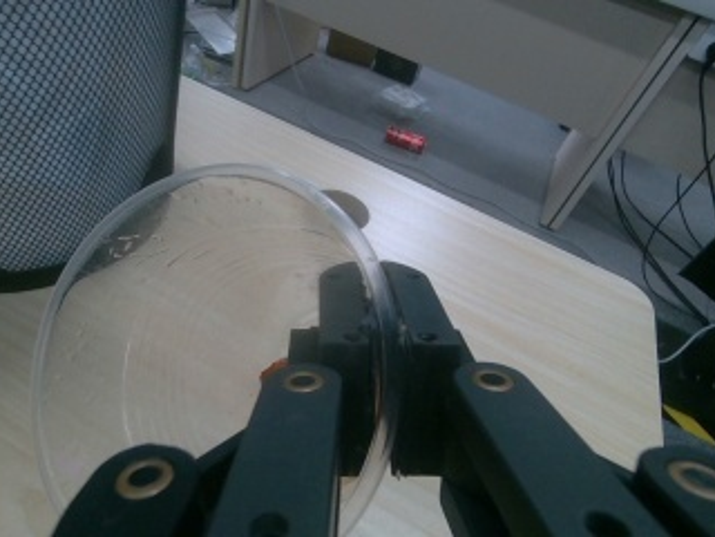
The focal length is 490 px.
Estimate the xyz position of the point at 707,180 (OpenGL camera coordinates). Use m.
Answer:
(0.916, 0.233, -1.338)

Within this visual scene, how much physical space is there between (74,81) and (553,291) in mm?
331

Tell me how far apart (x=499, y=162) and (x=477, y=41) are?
57.8 centimetres

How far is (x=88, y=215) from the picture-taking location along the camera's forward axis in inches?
9.87

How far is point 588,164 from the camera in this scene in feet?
4.79

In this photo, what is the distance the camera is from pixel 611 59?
1.27m

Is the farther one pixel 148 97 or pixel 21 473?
pixel 148 97

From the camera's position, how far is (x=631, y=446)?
0.29 metres

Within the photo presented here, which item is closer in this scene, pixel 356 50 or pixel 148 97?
pixel 148 97

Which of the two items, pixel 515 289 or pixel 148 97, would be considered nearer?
pixel 148 97

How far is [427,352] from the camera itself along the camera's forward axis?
3.02 inches

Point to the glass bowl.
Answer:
(184, 336)

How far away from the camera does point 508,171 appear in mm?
1839

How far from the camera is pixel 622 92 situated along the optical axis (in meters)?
1.31

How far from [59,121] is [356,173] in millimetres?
248

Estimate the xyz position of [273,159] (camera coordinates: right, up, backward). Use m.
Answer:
(-0.070, 0.090, -0.398)

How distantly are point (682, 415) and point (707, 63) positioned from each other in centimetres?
84.7

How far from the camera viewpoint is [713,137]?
1.28m
